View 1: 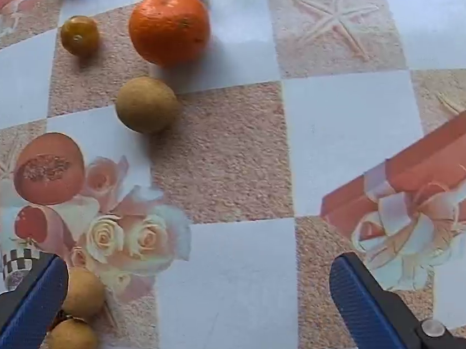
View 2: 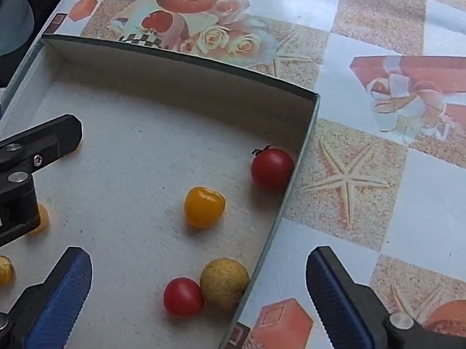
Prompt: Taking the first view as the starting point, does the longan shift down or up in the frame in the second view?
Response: Down.

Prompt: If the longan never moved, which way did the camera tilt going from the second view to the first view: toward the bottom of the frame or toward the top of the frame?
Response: Toward the bottom of the frame.

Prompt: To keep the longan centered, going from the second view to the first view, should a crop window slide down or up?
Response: Up.

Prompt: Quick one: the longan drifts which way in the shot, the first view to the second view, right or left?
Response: Right.

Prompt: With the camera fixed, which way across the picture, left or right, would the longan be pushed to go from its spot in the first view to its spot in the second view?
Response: Right.

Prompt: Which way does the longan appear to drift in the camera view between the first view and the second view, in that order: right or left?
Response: Right.

